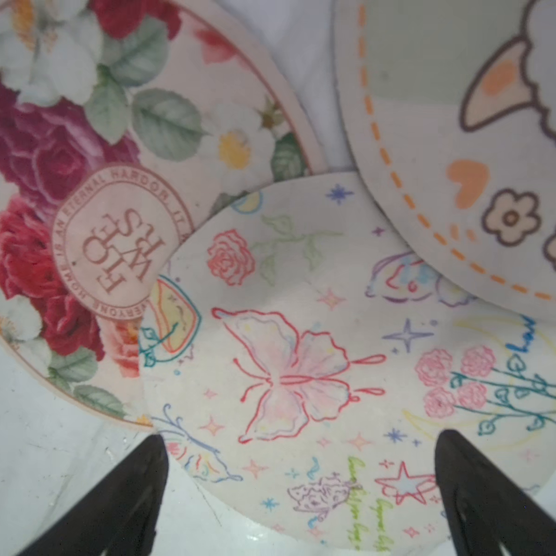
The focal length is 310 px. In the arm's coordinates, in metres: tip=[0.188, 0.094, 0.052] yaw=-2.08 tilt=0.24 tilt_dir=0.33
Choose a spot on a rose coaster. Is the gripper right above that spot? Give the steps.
Rose coaster: at (53, 167)
Going straight down, the gripper lands at: (318, 371)
Offset right in the image ≈ -0.109 m
Offset up in the image ≈ 0.077 m
Image right, in the arm's axes = (cos(yaw), sin(yaw)) = (cos(-2.08), sin(-2.08)) = (-0.487, -0.873)
Image up, in the arm's axes = (-sin(yaw), cos(yaw)) = (0.873, -0.487)
Move = offset right * image right + offset up * image up = -0.109 * (-0.487, -0.873) + 0.077 * (0.873, -0.487) = (0.120, 0.058) m
Target = tip + move = (0.188, 0.094) + (0.120, 0.058) = (0.308, 0.152) m
Length of the move = sqrt(0.120^2 + 0.058^2) = 0.133 m
Lined up (within 0.02 m)? 0.133 >= 0.02, so no
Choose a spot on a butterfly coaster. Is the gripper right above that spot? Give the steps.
Butterfly coaster: at (293, 366)
Going straight down, the gripper lands at: (318, 371)
Offset right in the image ≈ -0.011 m
Offset up in the image ≈ 0.001 m
Image right, in the arm's axes = (cos(yaw), sin(yaw)) = (cos(-2.08), sin(-2.08)) = (-0.487, -0.873)
Image up, in the arm's axes = (-sin(yaw), cos(yaw)) = (0.873, -0.487)
Move = offset right * image right + offset up * image up = -0.011 * (-0.487, -0.873) + 0.001 * (0.873, -0.487) = (0.006, 0.009) m
Target = tip + move = (0.188, 0.094) + (0.006, 0.009) = (0.194, 0.103) m
Length of the move = sqrt(0.006^2 + 0.009^2) = 0.011 m
Lined up (within 0.02 m)? 0.011 < 0.02, so yes
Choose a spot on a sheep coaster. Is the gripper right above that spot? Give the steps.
Sheep coaster: at (533, 167)
Going straight down, the gripper lands at: (318, 371)
Offset right in the image ≈ 0.067 m
Offset up in the image ≈ 0.077 m
Image right, in the arm's axes = (cos(yaw), sin(yaw)) = (cos(-2.08), sin(-2.08)) = (-0.487, -0.873)
Image up, in the arm's axes = (-sin(yaw), cos(yaw)) = (0.873, -0.487)
Move = offset right * image right + offset up * image up = 0.067 * (-0.487, -0.873) + 0.077 * (0.873, -0.487) = (0.035, -0.096) m
Target = tip + move = (0.188, 0.094) + (0.035, -0.096) = (0.223, -0.002) m
Length of the move = sqrt(0.035^2 + (-0.096)^2) = 0.102 m
Lined up (within 0.02 m)? 0.102 >= 0.02, so no
